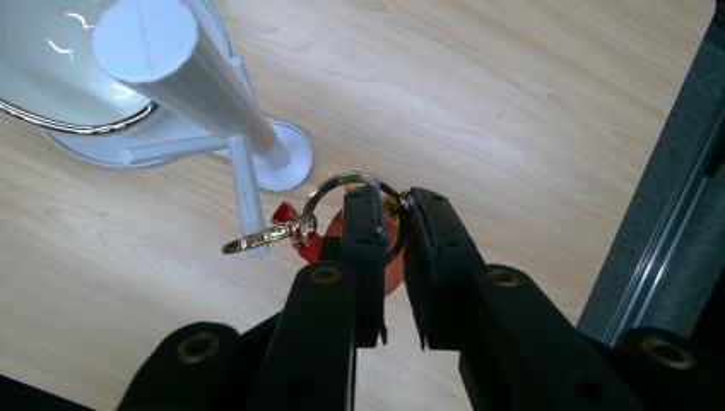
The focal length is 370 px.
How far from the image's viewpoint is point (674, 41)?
363 millimetres

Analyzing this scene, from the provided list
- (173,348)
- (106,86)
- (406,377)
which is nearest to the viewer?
(173,348)

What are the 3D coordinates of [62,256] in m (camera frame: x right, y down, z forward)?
(-0.253, 0.043, 0.311)

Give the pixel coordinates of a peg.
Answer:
[247, 201]

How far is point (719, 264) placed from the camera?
1.139 m

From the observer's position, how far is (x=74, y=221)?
1.024ft

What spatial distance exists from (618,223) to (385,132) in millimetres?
246

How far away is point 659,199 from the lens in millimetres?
1105

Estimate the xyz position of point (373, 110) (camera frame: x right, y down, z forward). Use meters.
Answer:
(0.011, -0.085, 0.336)

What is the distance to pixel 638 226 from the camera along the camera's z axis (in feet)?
3.628

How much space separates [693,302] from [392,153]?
1.327 meters

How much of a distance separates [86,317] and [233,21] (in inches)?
11.14

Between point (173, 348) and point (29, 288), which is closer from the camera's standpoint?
point (173, 348)

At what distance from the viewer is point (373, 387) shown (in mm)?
340

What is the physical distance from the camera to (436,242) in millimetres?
82

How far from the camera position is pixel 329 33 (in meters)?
0.329

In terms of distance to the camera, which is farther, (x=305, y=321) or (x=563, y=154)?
(x=563, y=154)

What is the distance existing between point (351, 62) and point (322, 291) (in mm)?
299
